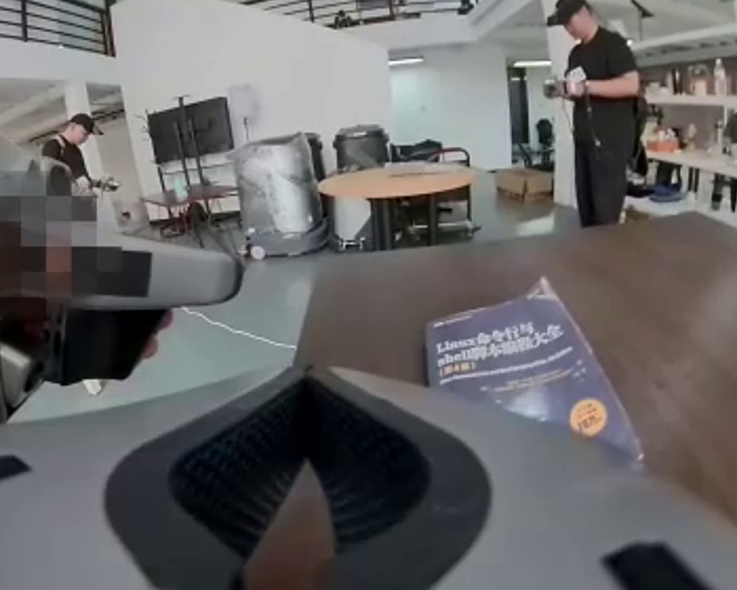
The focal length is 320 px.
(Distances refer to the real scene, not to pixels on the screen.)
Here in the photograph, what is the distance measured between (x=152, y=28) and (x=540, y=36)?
6.578 meters

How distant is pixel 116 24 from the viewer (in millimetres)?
2603

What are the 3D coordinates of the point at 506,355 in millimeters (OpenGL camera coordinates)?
(166, -75, -389)

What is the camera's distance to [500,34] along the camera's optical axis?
4058mm

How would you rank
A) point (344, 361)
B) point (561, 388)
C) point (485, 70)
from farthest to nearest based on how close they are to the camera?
point (485, 70) → point (344, 361) → point (561, 388)

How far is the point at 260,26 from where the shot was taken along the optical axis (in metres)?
2.853

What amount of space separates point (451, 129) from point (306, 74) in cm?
352.1

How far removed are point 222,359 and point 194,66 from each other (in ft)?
12.762

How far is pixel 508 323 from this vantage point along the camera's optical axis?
0.427 m

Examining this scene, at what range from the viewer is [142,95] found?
124.71 inches

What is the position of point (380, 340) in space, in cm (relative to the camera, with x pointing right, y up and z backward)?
(1.9, -7.2, -51.7)

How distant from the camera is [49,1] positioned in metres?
1.657

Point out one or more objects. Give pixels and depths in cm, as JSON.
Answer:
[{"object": "book", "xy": [535, 352], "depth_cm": 37.4}]

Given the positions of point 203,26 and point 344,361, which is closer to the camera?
point 344,361

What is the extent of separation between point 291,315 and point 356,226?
3.245 ft

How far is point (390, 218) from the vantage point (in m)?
1.796

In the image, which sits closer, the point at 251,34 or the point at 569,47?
the point at 569,47

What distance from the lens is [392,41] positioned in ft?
13.373
